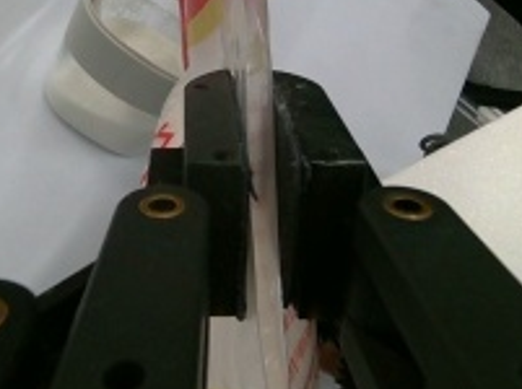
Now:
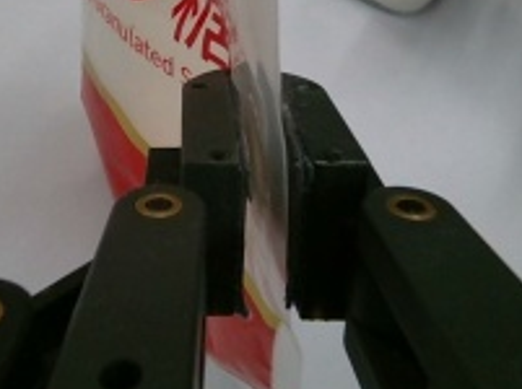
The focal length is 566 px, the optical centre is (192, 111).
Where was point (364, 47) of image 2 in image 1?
[86, 192]
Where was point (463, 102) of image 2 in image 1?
hidden
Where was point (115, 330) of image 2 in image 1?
on the gripper
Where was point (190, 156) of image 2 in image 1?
on the gripper
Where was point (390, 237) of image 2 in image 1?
on the gripper
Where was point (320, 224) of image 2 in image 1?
on the gripper
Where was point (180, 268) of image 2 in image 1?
on the gripper
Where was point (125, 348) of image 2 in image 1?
on the gripper
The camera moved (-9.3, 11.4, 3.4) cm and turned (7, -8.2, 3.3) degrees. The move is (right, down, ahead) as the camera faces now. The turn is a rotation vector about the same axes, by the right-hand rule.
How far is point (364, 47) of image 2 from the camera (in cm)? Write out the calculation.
In image 1: (86, 192)
Lens distortion: small
With the camera's turn undone = (86, 192) rotated by (-7, 8.2, -3.3) degrees = (173, 266)
Shift in y = 266 - 47 = 219 px
Pixels from centre = 266 - 111 = 155 px
Depth = (focal length * move down - pixels from centre * move ahead) / shift = (566 * 11.4 - 155 * 3.4) / 219 = (6452.4 - 527) / 219 = 5925.4 / 219 = 27.1 cm
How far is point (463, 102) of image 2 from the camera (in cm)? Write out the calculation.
In image 1: hidden, so can't triangulate
Estimated depth ~ 26.9 cm
